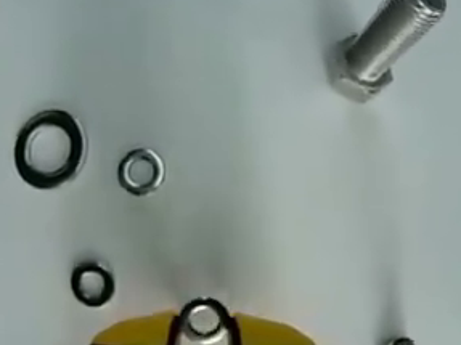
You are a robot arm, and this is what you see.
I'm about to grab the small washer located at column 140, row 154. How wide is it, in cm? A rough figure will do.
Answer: 2 centimeters
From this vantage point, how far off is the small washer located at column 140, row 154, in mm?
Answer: 139 millimeters
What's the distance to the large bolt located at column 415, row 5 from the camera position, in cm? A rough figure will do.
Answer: 8 centimeters
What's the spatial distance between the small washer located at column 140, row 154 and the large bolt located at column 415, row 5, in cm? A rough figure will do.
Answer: 12 centimeters
